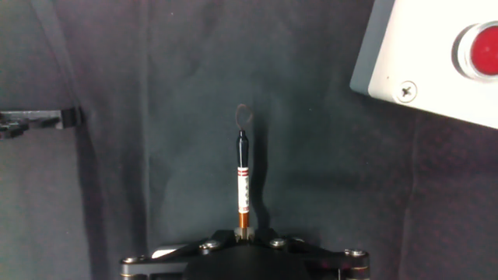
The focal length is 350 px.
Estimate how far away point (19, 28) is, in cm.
25.9
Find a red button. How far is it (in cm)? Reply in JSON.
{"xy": [485, 46], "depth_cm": 17.5}
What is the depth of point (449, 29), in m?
0.186
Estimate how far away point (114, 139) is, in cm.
27.7
